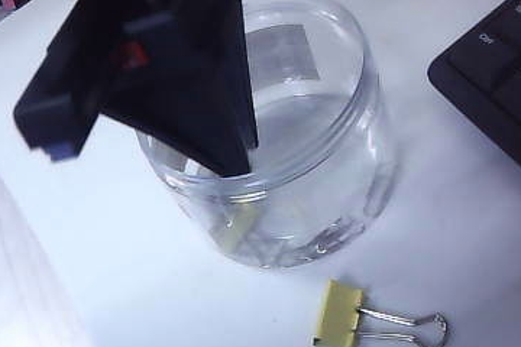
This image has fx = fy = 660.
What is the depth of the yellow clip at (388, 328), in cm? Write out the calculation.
Physical span ≈ 4.6 cm
Edge pixels: (322, 312), (445, 342)
Span in the image = √((445 − 322)² + (342 − 312)²) = 127 px
Depth = focal length × physical span / span in the image = 660 × 4.6 / 127 = 23.9 cm
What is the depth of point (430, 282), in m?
0.260
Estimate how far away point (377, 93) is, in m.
0.258
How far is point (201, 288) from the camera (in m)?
0.298
